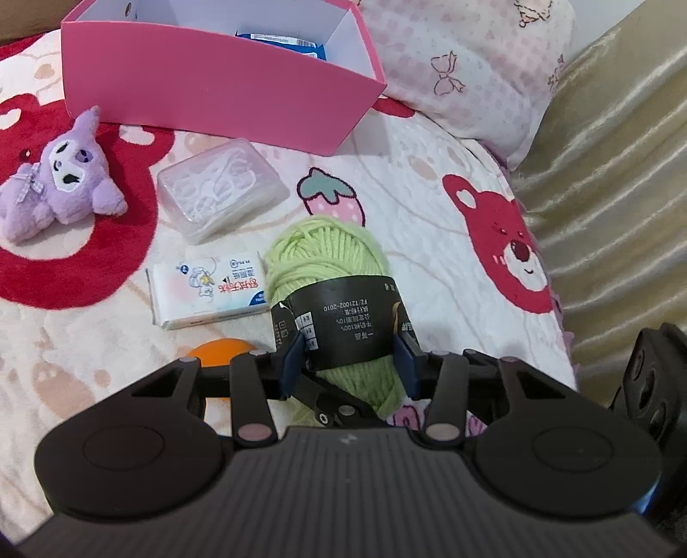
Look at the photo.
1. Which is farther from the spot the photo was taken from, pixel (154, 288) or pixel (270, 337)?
Pixel (270, 337) is more distant.
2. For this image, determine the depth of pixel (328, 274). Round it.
Close to 6 inches.
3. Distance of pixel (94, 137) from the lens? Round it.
7 inches, roughly.
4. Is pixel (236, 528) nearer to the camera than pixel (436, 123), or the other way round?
Pixel (236, 528) is closer to the camera.
